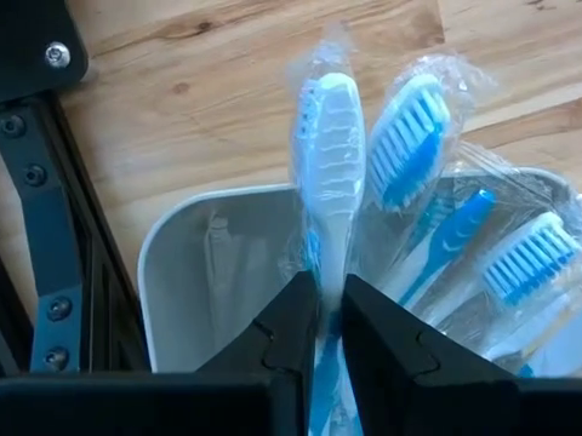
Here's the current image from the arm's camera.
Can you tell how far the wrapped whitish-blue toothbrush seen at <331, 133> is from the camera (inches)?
4 in
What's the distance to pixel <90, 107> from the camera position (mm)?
182 mm
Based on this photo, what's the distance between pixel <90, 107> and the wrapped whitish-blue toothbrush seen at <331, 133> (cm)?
14 cm
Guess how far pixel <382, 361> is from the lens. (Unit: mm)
66 mm
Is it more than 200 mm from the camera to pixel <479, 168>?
no
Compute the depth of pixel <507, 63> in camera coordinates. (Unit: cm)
19 cm
